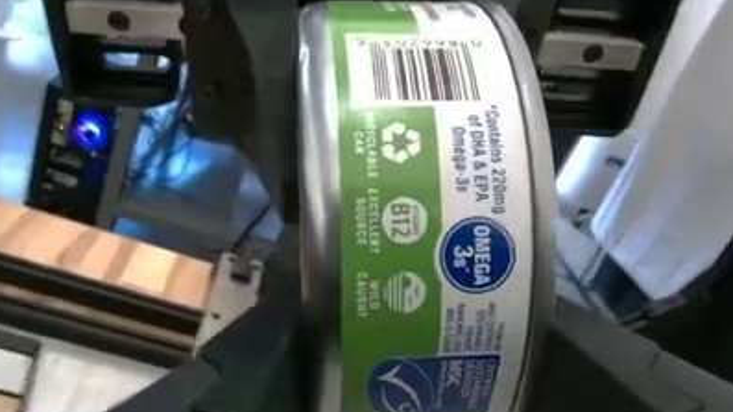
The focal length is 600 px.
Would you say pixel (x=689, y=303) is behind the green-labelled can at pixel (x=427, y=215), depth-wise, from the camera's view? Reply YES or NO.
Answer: YES
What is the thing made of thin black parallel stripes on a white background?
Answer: A barcode
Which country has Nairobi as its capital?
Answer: Nairobi is the capital of Kenya.
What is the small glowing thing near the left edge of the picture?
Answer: A blue light
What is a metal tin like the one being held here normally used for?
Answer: Storing preserved food
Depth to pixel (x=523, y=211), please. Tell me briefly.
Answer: The camera's distance to pixel (x=523, y=211) comes out to 8 cm.
